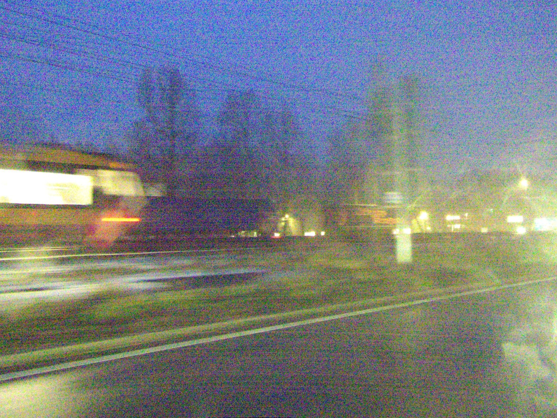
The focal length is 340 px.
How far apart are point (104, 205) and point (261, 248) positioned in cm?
626

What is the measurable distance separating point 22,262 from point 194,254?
386 centimetres

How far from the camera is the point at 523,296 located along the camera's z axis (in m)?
6.83

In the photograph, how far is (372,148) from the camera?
10.7 m

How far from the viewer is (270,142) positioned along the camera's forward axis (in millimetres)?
44486

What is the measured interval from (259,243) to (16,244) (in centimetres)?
732

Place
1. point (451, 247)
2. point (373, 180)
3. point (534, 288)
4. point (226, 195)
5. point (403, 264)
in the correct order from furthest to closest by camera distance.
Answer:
point (226, 195)
point (451, 247)
point (373, 180)
point (403, 264)
point (534, 288)

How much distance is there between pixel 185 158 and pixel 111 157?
1160 inches

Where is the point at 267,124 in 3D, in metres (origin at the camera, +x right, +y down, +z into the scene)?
(-0.05, -0.32, 1.37)

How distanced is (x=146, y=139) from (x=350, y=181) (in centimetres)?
3105

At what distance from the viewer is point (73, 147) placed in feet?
39.5

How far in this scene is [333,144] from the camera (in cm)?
5576

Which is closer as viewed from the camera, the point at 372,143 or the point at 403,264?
the point at 403,264

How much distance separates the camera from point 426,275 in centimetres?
779

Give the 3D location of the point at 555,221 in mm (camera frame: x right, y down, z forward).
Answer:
(48072, 2056, 62254)

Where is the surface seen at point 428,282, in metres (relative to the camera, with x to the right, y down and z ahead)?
(3.10, 1.47, 7.27)

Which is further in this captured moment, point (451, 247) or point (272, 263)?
point (451, 247)

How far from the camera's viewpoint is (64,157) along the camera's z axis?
11.9 metres

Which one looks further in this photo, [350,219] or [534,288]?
[350,219]

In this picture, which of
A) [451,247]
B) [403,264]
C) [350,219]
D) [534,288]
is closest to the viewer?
[534,288]

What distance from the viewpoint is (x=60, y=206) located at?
11692 mm

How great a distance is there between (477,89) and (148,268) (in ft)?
25.8

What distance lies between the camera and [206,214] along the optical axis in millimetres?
30738
